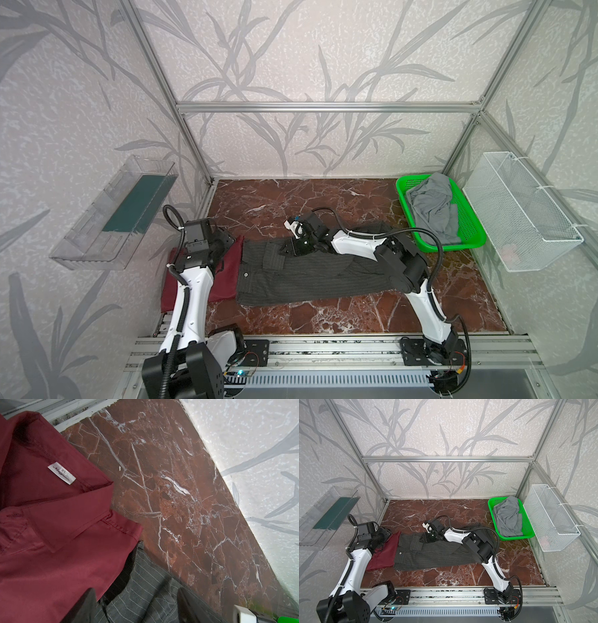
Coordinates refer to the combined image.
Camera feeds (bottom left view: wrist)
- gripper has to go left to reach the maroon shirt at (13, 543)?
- yep
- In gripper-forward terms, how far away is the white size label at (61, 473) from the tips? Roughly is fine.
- roughly 14 cm
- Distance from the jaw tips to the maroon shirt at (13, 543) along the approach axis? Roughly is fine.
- roughly 7 cm
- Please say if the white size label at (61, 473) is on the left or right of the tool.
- left
